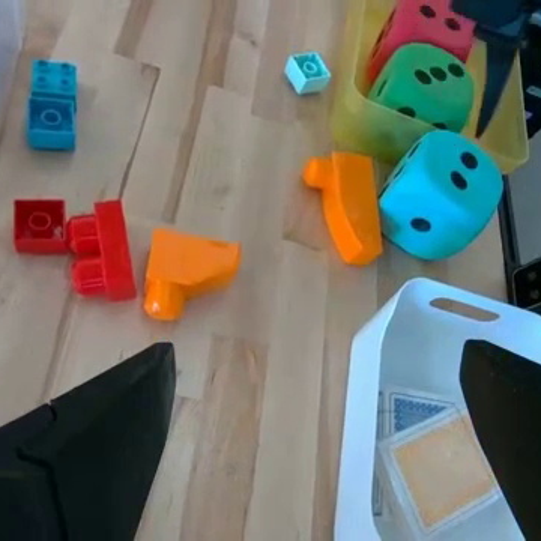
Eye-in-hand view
- If you listed the objects in the order a Hebrew reader scans a line, which comes first, the green die seen at x=426, y=83 or the orange block seen at x=194, y=262?
A) the green die
B) the orange block
- A
- If a strip of tape covers one side edge of the picture far enough to hide the orange block seen at x=194, y=262 but not the green die seen at x=426, y=83, which edge is it on: right or left?
A) right
B) left
- B
- In normalised coordinates running from -1 at the left edge to +1 at the right edge, is the yellow tray seen at x=374, y=132's horizontal coordinate negative or positive?
A) negative
B) positive
- B
- Taking image rows numbered from the top, is the row of the orange block seen at x=194, y=262 minus the row of the green die seen at x=426, y=83 positive or negative?
A) positive
B) negative
- A
- If the photo is revealed on screen with a downward wipe, which of the green die seen at x=426, y=83 or the orange block seen at x=194, y=262 shows up first?
A) the green die
B) the orange block
- A
